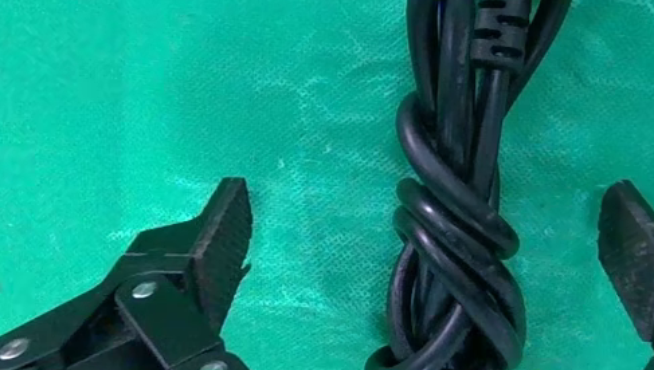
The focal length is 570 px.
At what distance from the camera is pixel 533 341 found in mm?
190

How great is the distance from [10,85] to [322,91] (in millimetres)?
109

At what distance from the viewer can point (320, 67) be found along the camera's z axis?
183 mm

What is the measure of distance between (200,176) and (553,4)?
0.411 ft

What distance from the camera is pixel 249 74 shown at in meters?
0.189

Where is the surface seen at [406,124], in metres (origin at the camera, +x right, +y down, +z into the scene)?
(0.021, -0.016, 0.150)

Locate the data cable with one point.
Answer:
(457,232)

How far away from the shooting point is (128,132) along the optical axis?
20.3 centimetres

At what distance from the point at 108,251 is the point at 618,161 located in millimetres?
176

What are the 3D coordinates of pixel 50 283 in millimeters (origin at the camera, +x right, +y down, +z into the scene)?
(-99, 36, 224)

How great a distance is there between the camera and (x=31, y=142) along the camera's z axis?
0.212 m

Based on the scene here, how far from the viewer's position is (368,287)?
0.198 m

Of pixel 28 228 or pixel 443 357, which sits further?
pixel 28 228

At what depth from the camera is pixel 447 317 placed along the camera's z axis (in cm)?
16.0

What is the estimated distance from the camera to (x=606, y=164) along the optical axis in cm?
17.2

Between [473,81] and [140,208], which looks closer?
[473,81]

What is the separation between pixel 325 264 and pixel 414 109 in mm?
71
